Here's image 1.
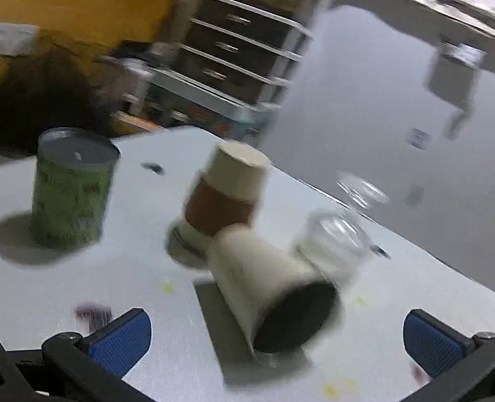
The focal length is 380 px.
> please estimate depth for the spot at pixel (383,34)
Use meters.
1.081
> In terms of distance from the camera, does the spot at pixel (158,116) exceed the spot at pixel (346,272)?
yes
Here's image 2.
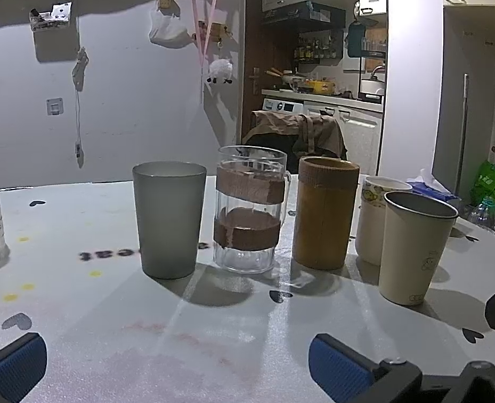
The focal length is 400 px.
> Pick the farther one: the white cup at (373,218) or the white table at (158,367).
white cup
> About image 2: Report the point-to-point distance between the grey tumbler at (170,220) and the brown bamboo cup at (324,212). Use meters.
0.173
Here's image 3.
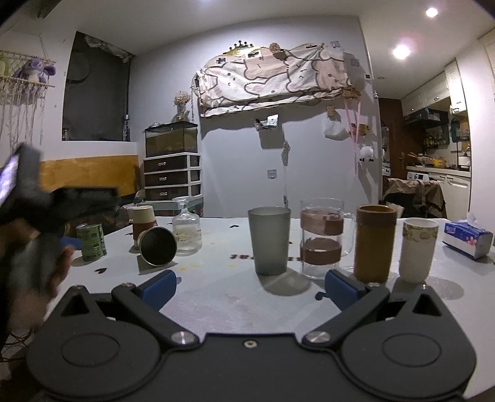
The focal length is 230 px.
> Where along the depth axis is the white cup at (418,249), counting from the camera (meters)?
0.286
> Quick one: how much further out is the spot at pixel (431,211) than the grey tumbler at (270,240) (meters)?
0.721
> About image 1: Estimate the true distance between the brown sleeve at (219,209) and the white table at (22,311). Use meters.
0.200
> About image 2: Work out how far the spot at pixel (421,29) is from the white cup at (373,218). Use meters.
1.803
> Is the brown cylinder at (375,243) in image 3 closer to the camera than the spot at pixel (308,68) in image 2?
yes
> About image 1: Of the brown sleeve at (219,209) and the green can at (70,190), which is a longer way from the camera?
brown sleeve
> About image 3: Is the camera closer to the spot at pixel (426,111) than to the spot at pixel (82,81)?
no
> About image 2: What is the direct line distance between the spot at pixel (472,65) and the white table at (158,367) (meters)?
2.164
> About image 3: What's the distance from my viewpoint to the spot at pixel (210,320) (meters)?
0.276
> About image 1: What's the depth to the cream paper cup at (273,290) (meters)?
0.254
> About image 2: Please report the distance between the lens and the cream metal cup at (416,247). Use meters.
0.367
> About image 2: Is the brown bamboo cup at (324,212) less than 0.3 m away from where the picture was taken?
no
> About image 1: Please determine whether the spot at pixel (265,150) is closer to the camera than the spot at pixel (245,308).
no
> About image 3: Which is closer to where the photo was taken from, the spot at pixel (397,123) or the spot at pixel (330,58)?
spot at pixel (330,58)
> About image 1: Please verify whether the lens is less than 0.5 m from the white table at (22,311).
yes
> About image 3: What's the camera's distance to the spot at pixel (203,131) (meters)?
1.416
